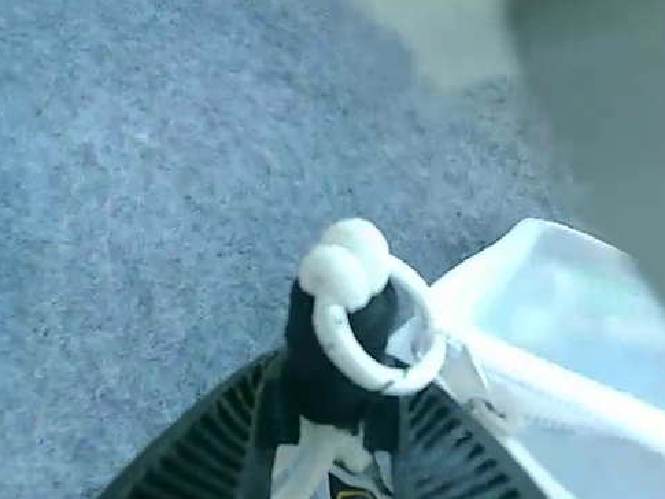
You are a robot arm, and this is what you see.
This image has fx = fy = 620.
Tell me the distance between the camera and the spot at pixel 368,407. Use centimeters. It's about 11.2 centimeters away.
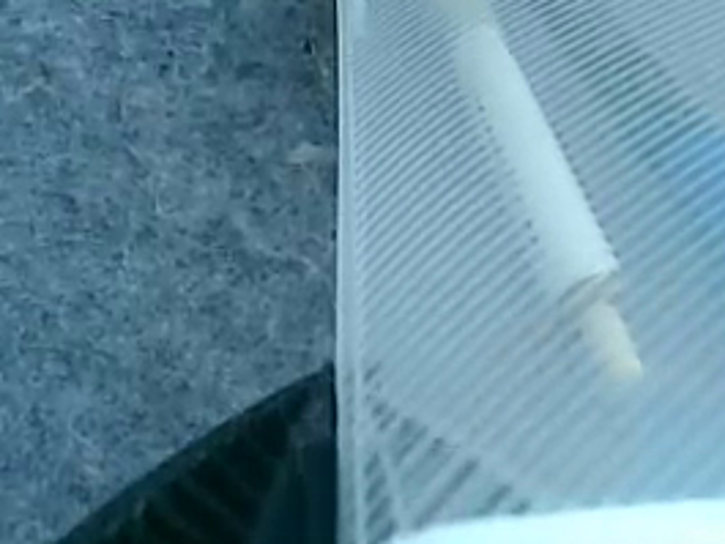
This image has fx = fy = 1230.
Tell me the distance between the camera and the spot at pixel 50,455. Use centimeters. It's about 28.2 centimeters away.
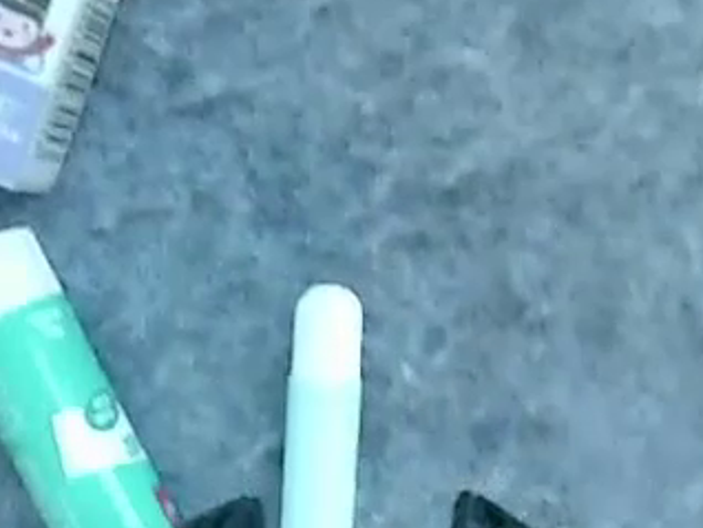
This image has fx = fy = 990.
Tell me the distance between the camera and the pale pen at 321,451. Use centimeters. It's about 16.2 centimeters away.
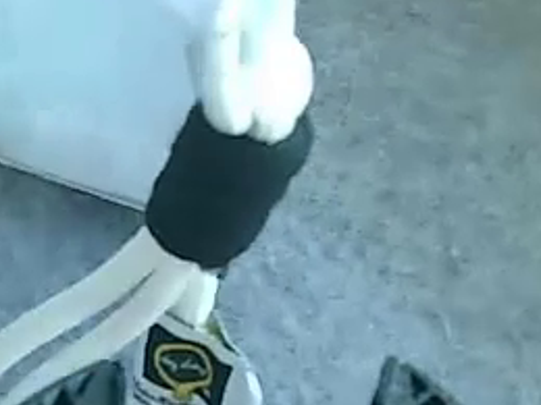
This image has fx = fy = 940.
Tell me the distance between the camera and the spot at pixel 286,225. Use centimeters. It's about 31.8 centimeters away.
